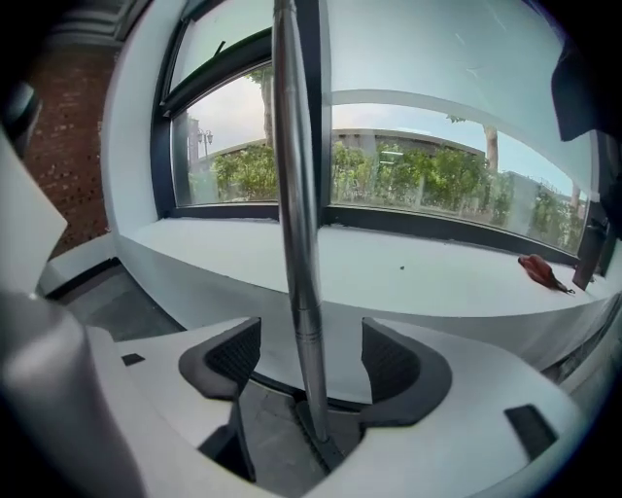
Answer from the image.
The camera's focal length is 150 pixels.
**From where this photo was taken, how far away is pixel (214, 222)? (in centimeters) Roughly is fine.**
46cm

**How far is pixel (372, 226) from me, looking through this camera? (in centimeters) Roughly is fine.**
37cm

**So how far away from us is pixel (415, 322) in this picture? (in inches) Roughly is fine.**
5in

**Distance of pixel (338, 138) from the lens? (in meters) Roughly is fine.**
0.38m

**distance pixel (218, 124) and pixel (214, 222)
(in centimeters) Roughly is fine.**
44cm

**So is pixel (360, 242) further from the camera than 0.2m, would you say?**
yes

